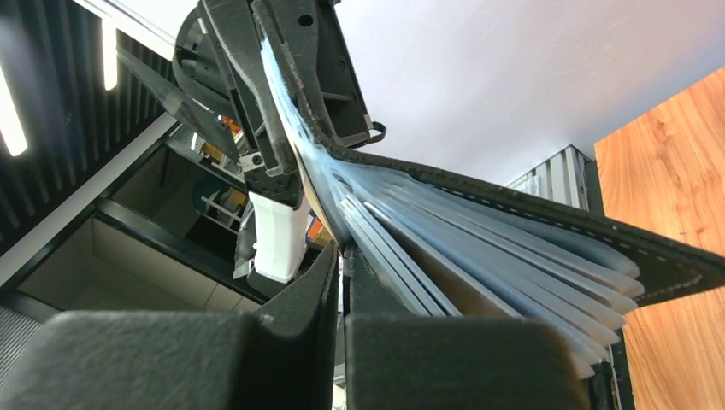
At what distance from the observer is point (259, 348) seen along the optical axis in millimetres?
37

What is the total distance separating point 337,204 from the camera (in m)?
0.13

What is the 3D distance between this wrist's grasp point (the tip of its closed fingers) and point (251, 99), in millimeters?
104

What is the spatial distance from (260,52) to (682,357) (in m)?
0.41

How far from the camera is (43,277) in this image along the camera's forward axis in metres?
3.48

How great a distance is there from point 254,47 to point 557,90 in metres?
0.52

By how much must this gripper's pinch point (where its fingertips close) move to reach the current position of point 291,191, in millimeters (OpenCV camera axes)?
(-57, -30, 191)

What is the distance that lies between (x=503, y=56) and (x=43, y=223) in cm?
425.1

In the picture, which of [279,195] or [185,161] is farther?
[185,161]

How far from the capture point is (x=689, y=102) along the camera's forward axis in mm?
447

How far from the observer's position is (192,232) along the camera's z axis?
4358mm

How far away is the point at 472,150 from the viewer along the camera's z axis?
672 millimetres

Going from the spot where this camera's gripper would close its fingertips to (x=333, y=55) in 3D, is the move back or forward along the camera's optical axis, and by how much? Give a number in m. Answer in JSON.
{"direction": "forward", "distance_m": 0.047}

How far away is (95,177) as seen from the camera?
3752 millimetres

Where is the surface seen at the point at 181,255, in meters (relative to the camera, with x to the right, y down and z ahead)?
(-1.874, 0.560, 3.864)

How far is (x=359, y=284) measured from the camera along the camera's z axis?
0.320 ft

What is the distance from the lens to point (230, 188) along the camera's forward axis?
452.1 cm

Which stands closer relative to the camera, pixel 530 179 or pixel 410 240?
pixel 410 240

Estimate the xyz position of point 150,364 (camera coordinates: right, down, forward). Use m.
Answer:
(-0.018, 0.014, 0.031)

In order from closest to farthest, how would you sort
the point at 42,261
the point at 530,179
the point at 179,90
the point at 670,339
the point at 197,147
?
the point at 670,339
the point at 179,90
the point at 530,179
the point at 42,261
the point at 197,147

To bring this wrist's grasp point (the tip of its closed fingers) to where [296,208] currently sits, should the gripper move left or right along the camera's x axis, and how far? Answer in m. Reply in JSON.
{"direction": "left", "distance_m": 0.056}

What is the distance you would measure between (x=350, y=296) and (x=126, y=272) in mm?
4943

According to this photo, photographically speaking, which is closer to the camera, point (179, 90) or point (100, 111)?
point (179, 90)

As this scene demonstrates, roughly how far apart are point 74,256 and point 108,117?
1516 millimetres

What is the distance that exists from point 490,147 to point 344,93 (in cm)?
52.0

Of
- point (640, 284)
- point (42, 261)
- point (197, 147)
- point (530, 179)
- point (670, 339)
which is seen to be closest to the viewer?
point (640, 284)

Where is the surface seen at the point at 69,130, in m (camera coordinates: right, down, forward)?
(-2.479, -0.622, 3.115)
